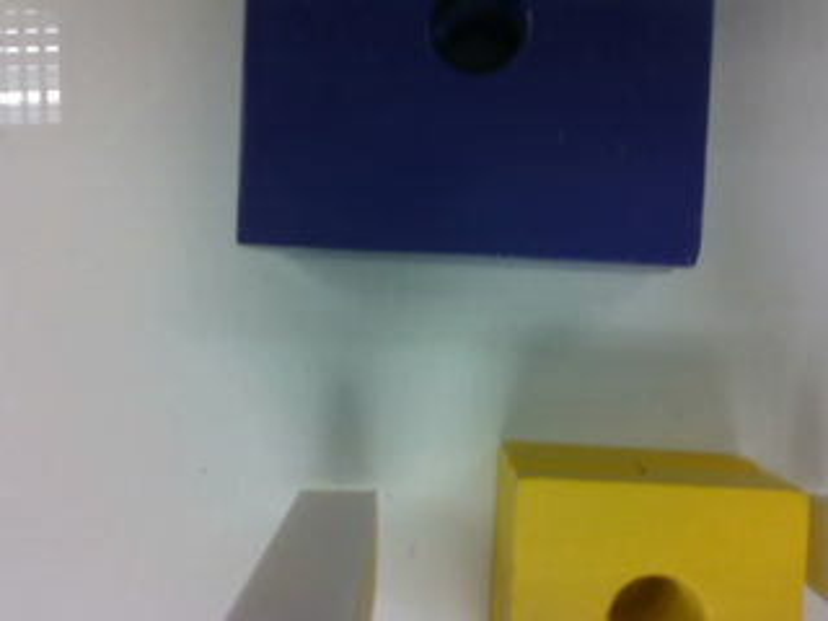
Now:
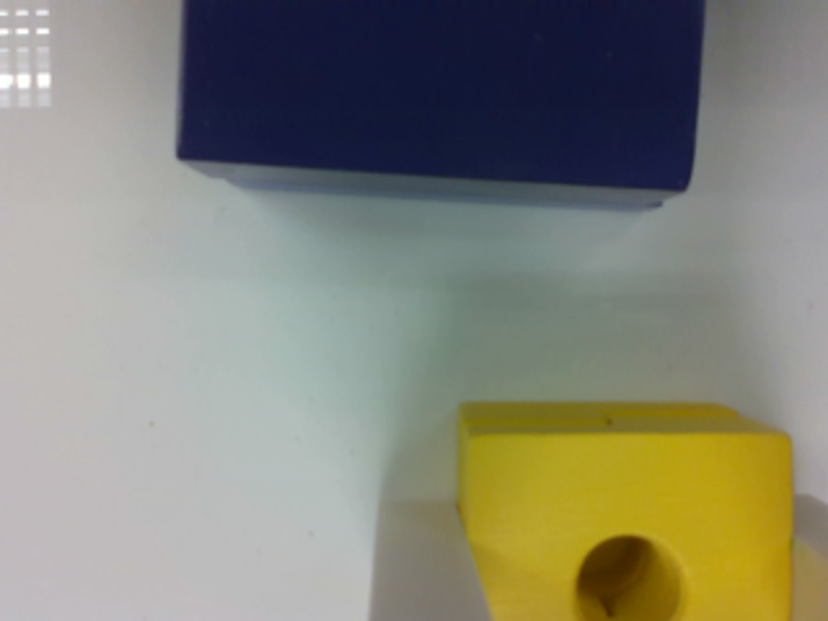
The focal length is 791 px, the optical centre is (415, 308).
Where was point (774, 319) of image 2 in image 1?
[778, 372]
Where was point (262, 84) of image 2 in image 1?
[313, 177]
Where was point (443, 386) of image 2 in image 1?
[472, 436]
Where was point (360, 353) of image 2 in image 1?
[396, 405]
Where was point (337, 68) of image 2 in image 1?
[379, 163]
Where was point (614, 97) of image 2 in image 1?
[627, 185]
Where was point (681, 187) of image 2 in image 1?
[689, 263]
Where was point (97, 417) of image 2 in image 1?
[157, 466]
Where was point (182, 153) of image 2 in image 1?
[241, 239]
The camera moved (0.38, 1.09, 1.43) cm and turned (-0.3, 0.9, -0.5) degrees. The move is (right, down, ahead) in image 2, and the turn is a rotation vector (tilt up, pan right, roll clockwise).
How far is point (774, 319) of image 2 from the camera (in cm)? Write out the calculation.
In image 1: (778, 372)
Lens distortion: small
With the camera's turn undone = (778, 372) rotated by (0.3, -0.9, 0.5) degrees = (762, 370)
Parallax in y = 370 - 319 = 51 px
Pixels from centre = 370 - 308 = 62 px
Depth = (focal length * move down - pixels from centre * move ahead) / parallax = (791 * 1.09 - 62 * 1.43) / 51 = (862.19 - 88.66) / 51 = 773.53 / 51 = 15.2 cm
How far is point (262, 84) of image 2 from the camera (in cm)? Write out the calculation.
In image 1: (313, 177)
Lens distortion: small
With the camera's turn undone = (313, 177) rotated by (0.3, -0.9, 0.5) degrees = (301, 172)
Parallax in y = 172 - 84 = 88 px
Pixels from centre = 172 - 308 = -136 px
Depth = (focal length * move down - pixels from centre * move ahead) / parallax = (791 * 1.09 - (-136) * 1.43) / 88 = (862.19 - (-194.48)) / 88 = 1056.67 / 88 = 12.0 cm
